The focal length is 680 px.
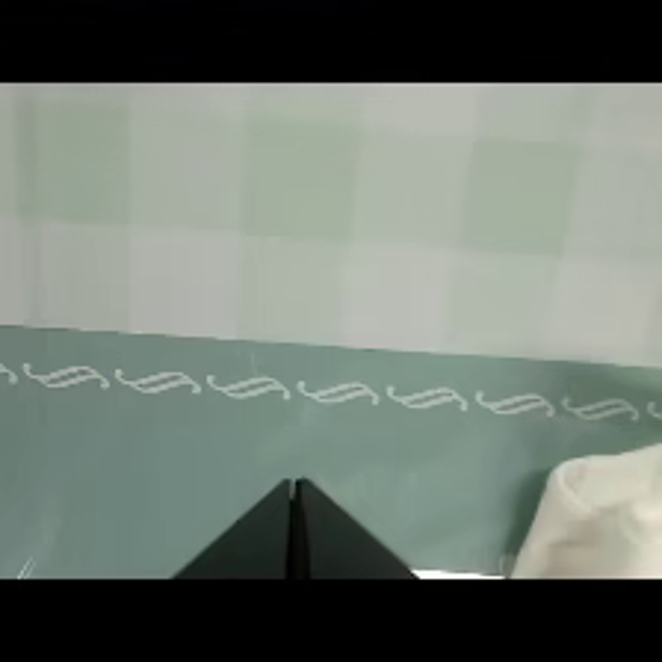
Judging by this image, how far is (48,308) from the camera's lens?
27.3 cm

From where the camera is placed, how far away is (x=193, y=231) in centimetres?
26.7

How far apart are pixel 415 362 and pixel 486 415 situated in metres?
0.040

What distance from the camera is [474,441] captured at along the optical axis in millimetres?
298

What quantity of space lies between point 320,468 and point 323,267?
0.089 metres

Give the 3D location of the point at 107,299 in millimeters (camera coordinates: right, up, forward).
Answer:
(-72, 27, 273)

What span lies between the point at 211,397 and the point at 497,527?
0.470ft

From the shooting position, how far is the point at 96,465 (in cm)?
29.4

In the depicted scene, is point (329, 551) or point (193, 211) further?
point (193, 211)

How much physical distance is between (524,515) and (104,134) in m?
0.240

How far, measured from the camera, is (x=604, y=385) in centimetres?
29.2

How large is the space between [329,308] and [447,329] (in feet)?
0.166

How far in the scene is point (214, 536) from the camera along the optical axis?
306mm

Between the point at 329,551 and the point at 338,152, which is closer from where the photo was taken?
the point at 329,551

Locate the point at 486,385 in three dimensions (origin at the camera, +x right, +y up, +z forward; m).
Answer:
(0.085, -0.008, 0.291)

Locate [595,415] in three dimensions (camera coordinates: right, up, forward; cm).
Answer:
(13.4, -2.1, 29.6)

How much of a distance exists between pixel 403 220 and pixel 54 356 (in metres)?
0.152

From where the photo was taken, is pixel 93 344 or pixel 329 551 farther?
pixel 93 344

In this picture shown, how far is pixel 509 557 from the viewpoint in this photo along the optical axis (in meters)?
0.312

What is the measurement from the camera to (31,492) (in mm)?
296

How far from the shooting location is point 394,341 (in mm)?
284
